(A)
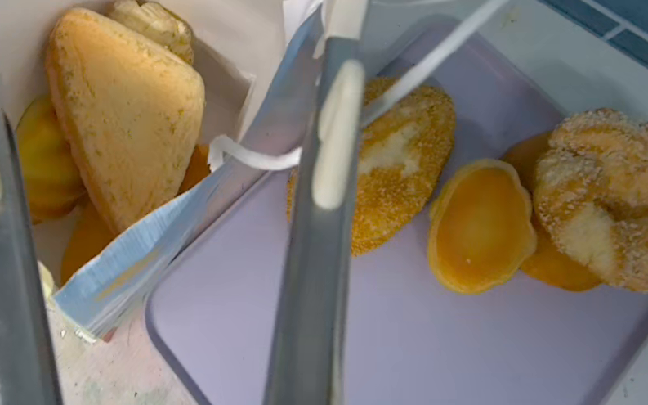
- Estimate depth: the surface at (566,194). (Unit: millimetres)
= 443
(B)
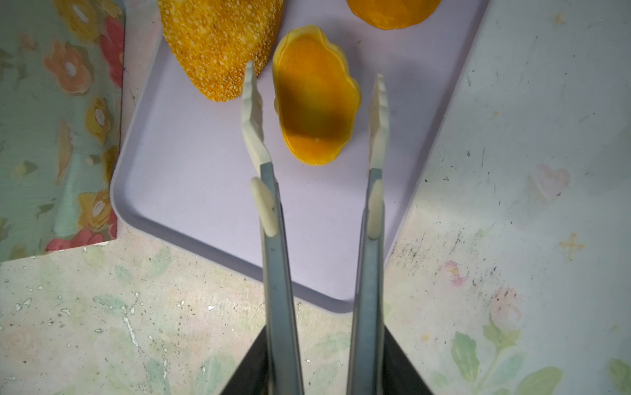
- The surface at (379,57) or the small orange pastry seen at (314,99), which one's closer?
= small orange pastry seen at (314,99)
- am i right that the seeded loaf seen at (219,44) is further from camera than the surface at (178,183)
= no
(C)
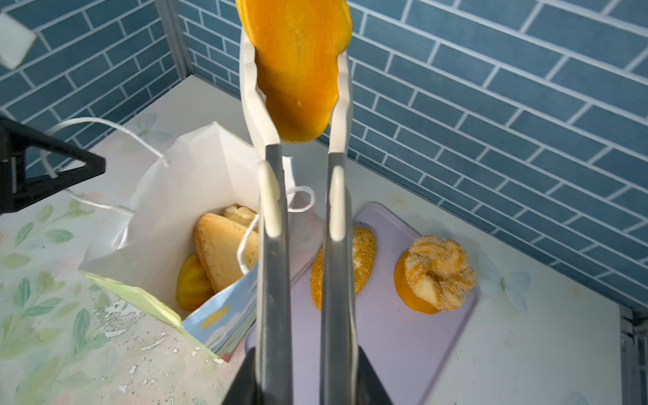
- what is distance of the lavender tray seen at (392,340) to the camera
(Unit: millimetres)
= 500
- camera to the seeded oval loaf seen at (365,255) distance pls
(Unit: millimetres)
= 516
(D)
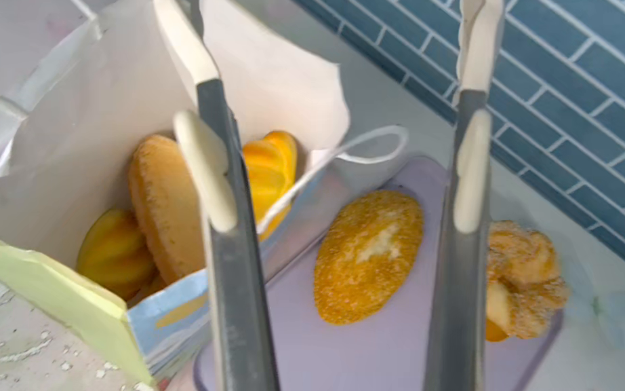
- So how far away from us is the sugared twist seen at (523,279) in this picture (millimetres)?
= 515
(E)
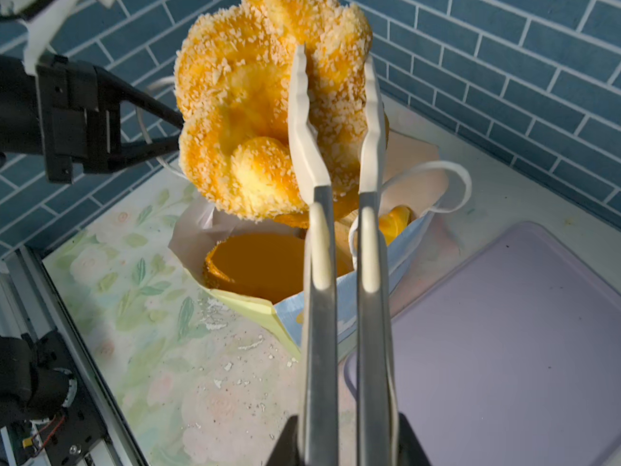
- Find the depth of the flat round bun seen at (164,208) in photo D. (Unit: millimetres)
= 389
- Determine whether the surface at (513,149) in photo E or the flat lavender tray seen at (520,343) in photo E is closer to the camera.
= flat lavender tray seen at (520,343) in photo E
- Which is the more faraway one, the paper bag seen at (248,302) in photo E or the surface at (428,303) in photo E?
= surface at (428,303) in photo E
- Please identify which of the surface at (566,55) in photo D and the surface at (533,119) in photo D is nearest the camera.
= surface at (566,55) in photo D
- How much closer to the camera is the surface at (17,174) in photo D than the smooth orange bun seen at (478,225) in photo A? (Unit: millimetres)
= 176
